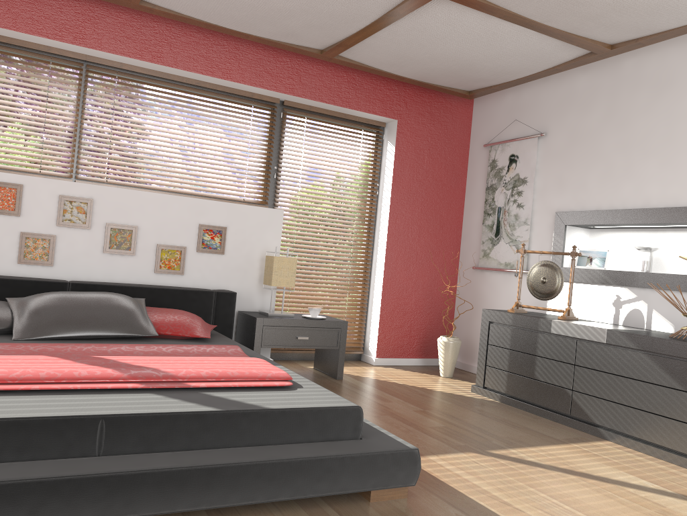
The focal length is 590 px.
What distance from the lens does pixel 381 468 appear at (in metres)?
2.10

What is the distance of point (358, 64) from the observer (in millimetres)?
4558

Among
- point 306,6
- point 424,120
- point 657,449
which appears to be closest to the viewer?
point 657,449

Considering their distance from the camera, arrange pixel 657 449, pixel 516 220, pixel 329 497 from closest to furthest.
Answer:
1. pixel 329 497
2. pixel 657 449
3. pixel 516 220

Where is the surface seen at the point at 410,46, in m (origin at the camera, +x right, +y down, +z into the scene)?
(0.46, -1.43, 4.02)

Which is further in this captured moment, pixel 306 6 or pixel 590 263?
pixel 590 263

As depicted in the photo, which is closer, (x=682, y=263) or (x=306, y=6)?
(x=306, y=6)

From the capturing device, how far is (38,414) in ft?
5.77

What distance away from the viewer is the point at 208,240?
14.0 feet

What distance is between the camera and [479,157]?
17.5 ft

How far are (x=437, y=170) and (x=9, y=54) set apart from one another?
3.38 metres

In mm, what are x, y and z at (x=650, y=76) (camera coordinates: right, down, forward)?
(2010, -1189, 3897)

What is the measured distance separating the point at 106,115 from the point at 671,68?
3.77 m

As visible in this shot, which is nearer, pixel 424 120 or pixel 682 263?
pixel 682 263

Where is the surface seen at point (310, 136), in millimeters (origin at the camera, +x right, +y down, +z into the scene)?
(-269, -1000, 4912)

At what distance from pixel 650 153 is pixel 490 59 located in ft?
3.99

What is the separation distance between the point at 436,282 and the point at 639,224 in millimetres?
1885

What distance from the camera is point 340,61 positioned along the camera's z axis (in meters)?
4.52

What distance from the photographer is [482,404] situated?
393cm

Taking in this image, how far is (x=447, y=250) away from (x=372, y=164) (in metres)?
1.03

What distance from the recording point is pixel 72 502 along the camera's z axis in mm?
1634

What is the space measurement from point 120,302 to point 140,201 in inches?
37.4

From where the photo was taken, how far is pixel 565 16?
337cm
